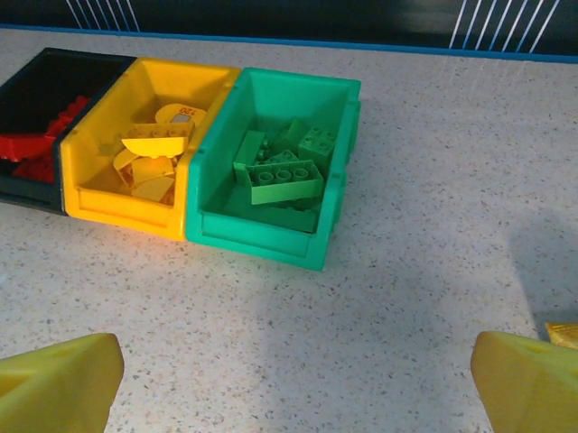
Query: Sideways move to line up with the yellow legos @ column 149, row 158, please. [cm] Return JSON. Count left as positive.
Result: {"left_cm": 14.3}
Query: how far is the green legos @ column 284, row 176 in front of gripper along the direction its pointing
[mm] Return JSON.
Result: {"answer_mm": 235}
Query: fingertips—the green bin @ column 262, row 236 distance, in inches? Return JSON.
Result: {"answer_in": 7.8}
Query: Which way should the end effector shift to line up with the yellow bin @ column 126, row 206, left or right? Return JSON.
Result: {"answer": "left"}
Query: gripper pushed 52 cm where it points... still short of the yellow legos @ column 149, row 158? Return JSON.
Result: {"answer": false}
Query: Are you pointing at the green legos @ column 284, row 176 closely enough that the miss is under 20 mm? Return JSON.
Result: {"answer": false}
